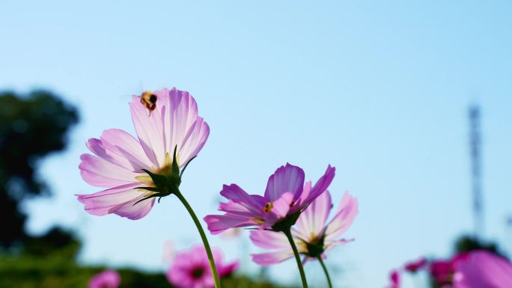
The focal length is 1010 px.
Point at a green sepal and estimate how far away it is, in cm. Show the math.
Position in the image: (151, 197)
Endpoints: (133, 203), (168, 194)
Size in pixels = sqrt((168 - 133)^2 + (203 - 194)^2) = 36 px
True size ≈ 1.6 cm
Distance = focal length * true size / size in pixels = 1010 * 1.6 / 36 = 44.9 cm
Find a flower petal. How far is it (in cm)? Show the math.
Position in the image: (182, 124)
Endpoints: (172, 88), (191, 158)
Size in pixels = sqrt((191 - 172)^2 + (158 - 88)^2) = 73 px
True size ≈ 3.3 cm
Distance = focal length * true size / size in pixels = 1010 * 3.3 / 73 = 45.7 cm
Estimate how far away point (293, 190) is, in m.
0.426
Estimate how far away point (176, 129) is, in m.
0.463
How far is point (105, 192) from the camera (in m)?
0.439
